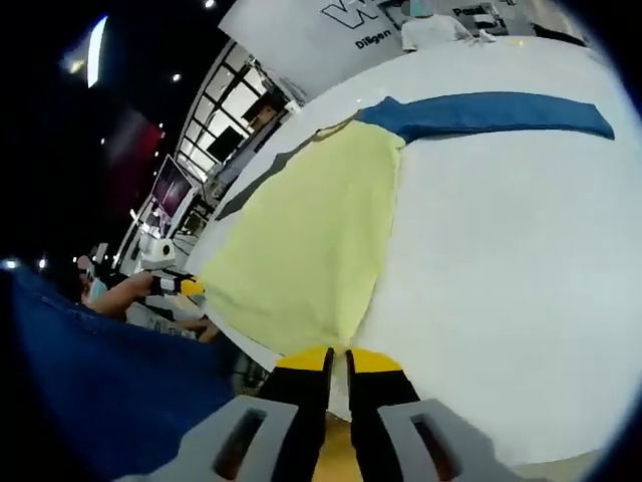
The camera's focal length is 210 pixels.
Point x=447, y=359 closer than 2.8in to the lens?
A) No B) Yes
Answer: A)
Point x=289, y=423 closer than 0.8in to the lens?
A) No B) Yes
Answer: A)
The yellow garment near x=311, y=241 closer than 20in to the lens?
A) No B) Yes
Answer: B)
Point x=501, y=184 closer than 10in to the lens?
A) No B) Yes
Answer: B)
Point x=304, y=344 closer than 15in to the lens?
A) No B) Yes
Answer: B)
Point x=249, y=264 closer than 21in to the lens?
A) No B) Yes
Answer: B)
